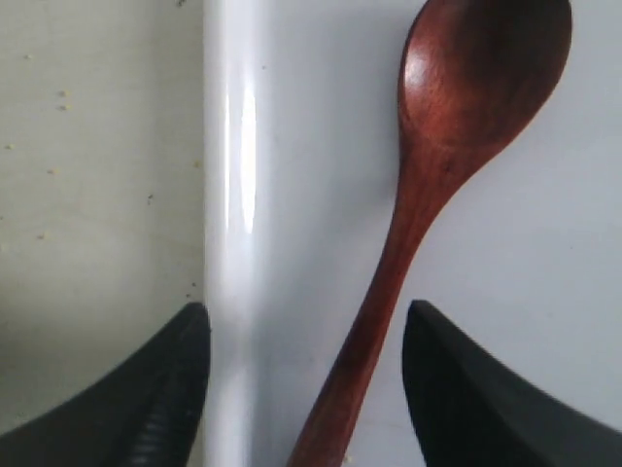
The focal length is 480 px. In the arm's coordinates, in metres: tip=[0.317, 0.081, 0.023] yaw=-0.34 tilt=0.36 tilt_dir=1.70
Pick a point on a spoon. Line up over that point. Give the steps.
Spoon: at (484, 60)
Where the gripper would land: (323, 310)
Gap right in the picture ~ 0.044 m
Gap up in the picture ~ 0.076 m
Picture right, in the arm's axes = (cos(yaw), sin(yaw)) = (cos(-0.34), sin(-0.34)) = (0.943, -0.333)
Picture up, in the arm's axes = (-sin(yaw), cos(yaw)) = (0.333, 0.943)
Move = gap right * picture right + gap up * picture up = 0.044 * (0.943, -0.333) + 0.076 * (0.333, 0.943) = (0.067, 0.057) m
Target = tip + move = (0.317, 0.081) + (0.067, 0.057) = (0.384, 0.138) m
Distance to move = sqrt(0.067**2 + 0.057**2) = 0.088 m
Lined up to begin with (within 0.02 m)? 0.088 >= 0.02, so no
